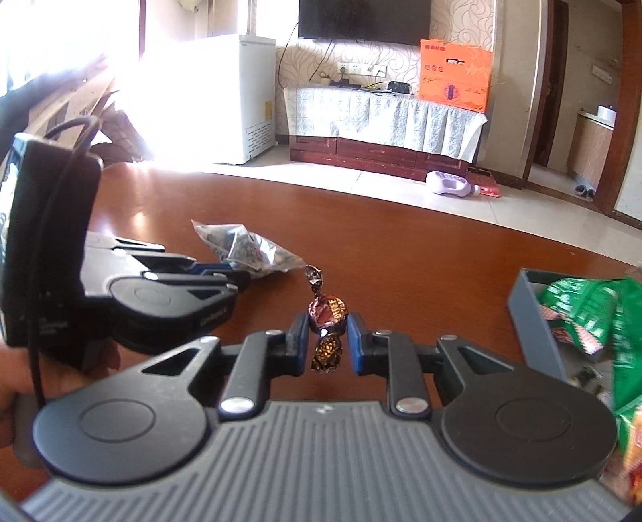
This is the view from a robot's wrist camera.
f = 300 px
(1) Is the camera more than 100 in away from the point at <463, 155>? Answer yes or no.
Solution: no
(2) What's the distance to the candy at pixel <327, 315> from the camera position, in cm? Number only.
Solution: 13.4
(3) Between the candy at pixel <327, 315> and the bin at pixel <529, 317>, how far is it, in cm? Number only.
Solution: 19.2
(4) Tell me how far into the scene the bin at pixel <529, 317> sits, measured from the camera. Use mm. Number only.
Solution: 209
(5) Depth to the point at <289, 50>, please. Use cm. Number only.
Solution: 200.4
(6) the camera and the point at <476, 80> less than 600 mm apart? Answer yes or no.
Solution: no
